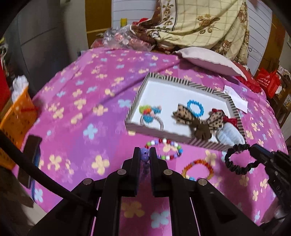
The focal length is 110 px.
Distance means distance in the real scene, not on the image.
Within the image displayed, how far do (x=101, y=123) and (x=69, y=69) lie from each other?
0.455 metres

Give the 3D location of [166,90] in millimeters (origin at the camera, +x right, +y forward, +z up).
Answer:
(70, 364, 106)

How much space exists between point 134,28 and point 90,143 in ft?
3.032

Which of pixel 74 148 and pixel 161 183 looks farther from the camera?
pixel 74 148

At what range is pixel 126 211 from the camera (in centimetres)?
15.4

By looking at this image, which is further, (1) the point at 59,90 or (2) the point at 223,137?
(1) the point at 59,90

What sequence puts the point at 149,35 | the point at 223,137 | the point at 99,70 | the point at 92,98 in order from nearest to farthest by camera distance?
the point at 223,137
the point at 92,98
the point at 99,70
the point at 149,35

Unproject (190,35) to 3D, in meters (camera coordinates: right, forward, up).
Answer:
(0.372, 0.670, 0.720)

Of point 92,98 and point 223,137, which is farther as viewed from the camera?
point 92,98

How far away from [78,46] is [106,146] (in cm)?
156.9

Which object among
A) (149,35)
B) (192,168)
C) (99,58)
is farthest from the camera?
(149,35)

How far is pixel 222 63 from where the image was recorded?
1.349 ft

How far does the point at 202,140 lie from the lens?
215mm

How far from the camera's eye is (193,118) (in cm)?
26.6

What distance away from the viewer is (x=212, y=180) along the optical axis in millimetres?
194

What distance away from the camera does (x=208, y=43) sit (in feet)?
1.961

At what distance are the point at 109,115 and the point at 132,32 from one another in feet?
2.536

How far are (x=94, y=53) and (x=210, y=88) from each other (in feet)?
2.098

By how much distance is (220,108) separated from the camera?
33.7 centimetres

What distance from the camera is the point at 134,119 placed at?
279 mm

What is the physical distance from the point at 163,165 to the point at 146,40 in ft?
2.913

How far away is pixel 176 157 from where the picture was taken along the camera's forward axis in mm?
225

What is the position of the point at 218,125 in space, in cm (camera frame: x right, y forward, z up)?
(19.8, 26.0, -0.9)
